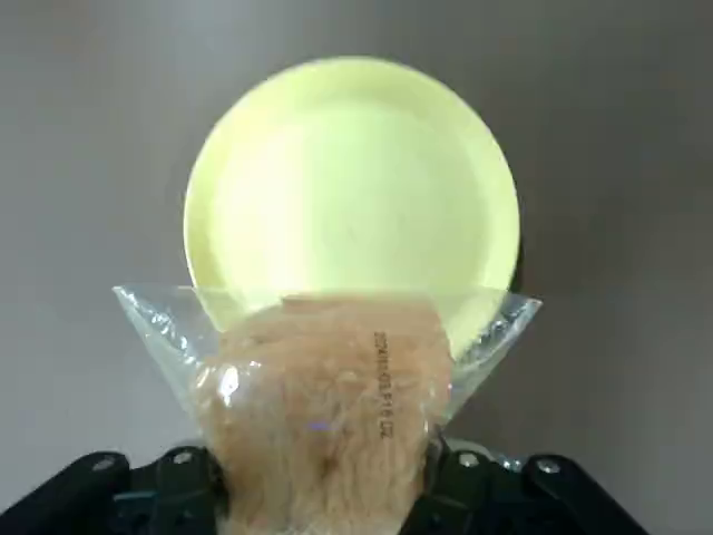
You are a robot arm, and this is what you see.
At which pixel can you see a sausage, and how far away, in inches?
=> I can't tell, because I don't see any sausage.
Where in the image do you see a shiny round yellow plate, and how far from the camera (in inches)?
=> (350, 191), 10.0 in
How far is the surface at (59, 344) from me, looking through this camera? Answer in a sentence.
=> The camera is 10.5 in from the surface at (59, 344).
